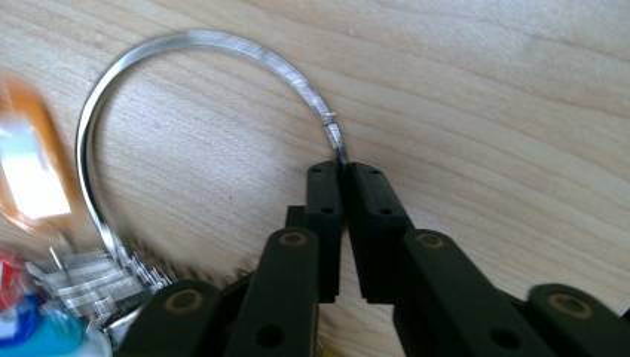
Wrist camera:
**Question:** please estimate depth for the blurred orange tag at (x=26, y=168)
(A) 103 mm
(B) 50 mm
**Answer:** A

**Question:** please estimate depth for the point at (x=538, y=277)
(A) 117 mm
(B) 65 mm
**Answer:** A

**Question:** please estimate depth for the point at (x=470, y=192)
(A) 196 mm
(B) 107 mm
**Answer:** B

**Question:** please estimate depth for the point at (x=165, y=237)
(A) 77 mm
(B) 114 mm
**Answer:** B

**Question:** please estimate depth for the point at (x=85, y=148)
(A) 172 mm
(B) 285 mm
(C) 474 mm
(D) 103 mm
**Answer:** D

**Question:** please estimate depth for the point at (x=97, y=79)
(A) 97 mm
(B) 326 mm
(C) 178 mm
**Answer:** A

